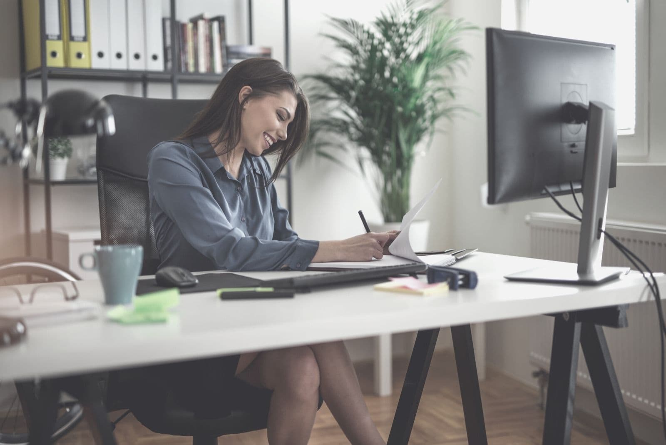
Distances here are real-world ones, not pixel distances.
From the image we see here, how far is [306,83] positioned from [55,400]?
2.51 meters

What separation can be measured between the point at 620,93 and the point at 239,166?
150 centimetres

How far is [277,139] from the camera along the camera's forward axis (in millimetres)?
1834

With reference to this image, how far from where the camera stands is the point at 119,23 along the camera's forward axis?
106 inches

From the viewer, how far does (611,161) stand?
58.2 inches

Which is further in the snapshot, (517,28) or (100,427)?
(517,28)

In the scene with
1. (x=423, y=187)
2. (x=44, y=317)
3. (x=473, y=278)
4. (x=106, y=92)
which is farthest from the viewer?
(x=423, y=187)

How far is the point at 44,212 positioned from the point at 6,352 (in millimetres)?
2239

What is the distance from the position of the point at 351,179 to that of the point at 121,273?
2.40 m

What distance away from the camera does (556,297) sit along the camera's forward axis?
1.12m

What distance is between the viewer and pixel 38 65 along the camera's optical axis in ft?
8.60

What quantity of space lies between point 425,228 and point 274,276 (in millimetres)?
1867

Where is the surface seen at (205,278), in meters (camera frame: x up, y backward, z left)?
(-0.11, -1.32, 0.25)

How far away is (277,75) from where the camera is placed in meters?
1.76

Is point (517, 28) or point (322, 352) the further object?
point (517, 28)

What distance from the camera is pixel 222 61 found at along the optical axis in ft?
9.59

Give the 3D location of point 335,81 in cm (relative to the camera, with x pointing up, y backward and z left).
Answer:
(64, -309, -1)

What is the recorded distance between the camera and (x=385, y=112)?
9.77ft

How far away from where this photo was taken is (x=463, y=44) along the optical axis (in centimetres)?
338

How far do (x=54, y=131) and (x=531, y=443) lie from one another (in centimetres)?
203

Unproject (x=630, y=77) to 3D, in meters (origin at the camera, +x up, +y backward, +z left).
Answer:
(0.52, -2.44, -1.06)

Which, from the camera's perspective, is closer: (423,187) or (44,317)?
(44,317)

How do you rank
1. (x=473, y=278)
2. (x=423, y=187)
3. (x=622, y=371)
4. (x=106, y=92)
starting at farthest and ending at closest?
(x=423, y=187), (x=106, y=92), (x=622, y=371), (x=473, y=278)
